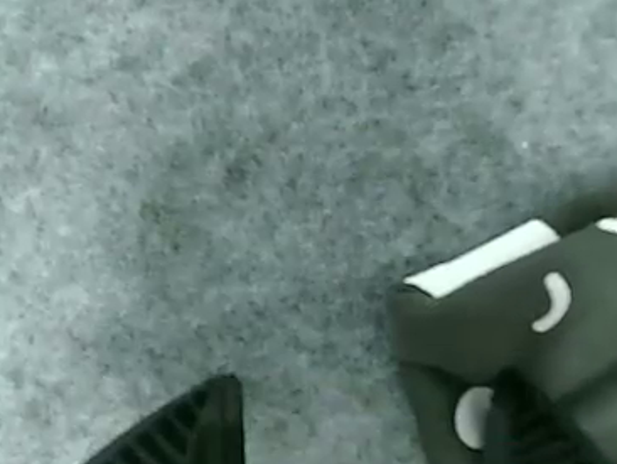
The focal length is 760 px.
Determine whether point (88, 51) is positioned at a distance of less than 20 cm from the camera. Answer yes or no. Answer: yes
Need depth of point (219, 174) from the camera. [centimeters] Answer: 12.3
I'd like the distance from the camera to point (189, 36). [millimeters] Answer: 120
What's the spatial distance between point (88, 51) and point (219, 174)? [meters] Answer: 0.028
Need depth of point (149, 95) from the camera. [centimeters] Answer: 12.1
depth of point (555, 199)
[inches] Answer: 4.8
